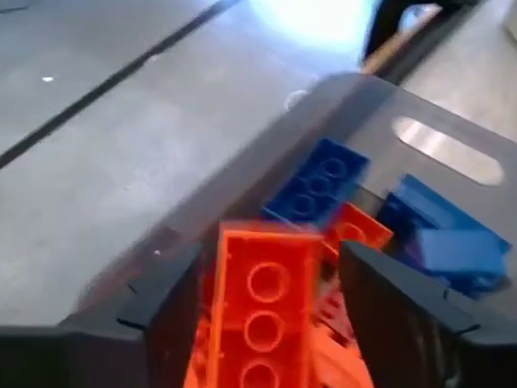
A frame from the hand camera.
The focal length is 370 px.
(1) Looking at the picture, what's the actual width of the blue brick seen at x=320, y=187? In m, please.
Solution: Best guess: 0.031 m.
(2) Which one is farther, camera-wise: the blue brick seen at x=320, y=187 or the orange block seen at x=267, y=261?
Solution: The blue brick is further.
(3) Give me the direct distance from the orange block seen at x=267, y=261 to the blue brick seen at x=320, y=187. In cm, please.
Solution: Looks like 11.9 cm.
